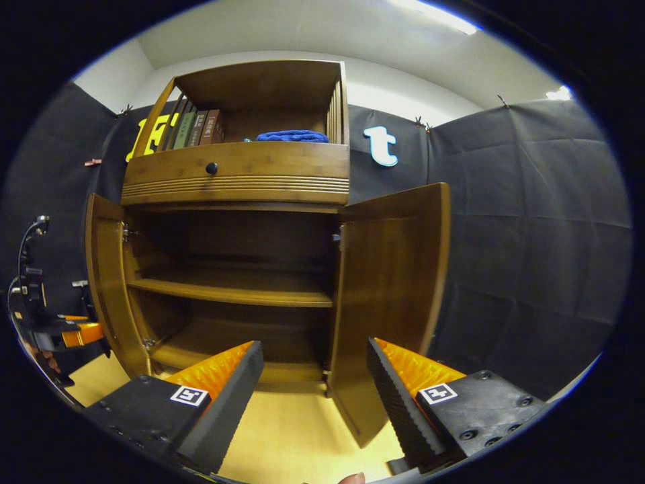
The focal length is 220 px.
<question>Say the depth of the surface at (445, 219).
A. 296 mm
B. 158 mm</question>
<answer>B. 158 mm</answer>
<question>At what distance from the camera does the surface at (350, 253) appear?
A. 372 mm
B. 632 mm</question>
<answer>A. 372 mm</answer>
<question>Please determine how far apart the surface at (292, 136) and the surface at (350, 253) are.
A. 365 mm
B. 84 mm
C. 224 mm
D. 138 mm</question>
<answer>A. 365 mm</answer>
